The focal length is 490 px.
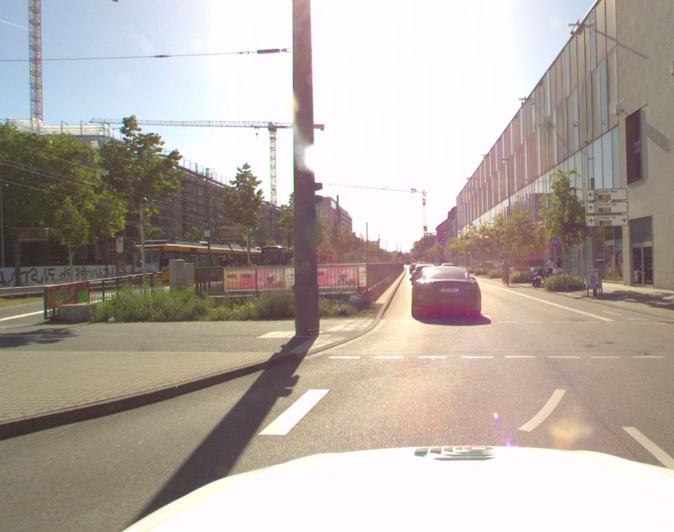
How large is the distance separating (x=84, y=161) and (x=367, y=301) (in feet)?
194

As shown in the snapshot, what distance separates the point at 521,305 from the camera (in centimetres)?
1704

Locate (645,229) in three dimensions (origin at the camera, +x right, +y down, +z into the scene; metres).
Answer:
(15.42, -1.79, 21.59)

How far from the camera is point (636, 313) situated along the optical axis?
1362 cm

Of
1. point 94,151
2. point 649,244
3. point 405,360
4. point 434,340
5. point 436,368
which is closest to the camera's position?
point 436,368

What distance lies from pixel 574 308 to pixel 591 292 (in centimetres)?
739

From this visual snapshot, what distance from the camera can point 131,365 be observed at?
7.57 metres

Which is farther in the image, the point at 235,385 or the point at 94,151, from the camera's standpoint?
the point at 94,151

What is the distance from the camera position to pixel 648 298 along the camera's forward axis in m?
17.0

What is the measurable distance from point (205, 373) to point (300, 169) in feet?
15.8

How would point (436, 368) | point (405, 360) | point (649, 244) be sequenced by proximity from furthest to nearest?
point (649, 244) → point (405, 360) → point (436, 368)

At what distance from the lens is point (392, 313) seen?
14.9 metres

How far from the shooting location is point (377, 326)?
455 inches

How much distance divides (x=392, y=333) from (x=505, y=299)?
1106 cm

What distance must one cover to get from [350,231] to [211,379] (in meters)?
60.4

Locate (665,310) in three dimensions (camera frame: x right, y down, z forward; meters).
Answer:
(10.31, 1.41, 13.44)

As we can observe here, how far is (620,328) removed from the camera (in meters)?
10.3

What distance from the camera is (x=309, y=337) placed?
10180 millimetres

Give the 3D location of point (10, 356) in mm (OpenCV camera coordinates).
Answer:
(-4712, 1340, 8651)

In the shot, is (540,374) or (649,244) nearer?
(540,374)

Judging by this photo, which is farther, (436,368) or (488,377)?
(436,368)

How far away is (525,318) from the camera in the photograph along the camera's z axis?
12.8 metres

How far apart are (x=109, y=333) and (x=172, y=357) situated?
186 inches
